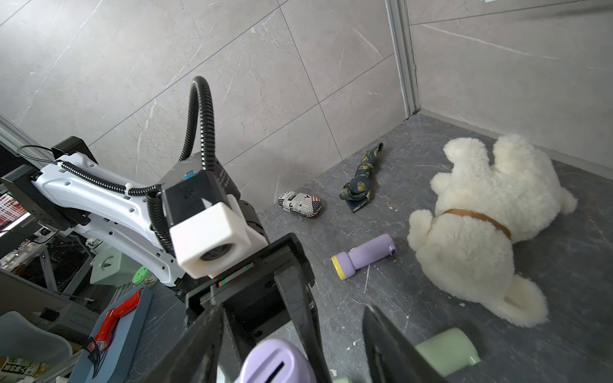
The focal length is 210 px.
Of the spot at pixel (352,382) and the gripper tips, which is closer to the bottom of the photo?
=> The spot at pixel (352,382).
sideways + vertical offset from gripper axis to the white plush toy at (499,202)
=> 280 mm right, then 57 mm down.
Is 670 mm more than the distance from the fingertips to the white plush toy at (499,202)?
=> Yes.
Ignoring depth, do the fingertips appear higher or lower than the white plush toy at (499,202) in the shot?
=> Lower.
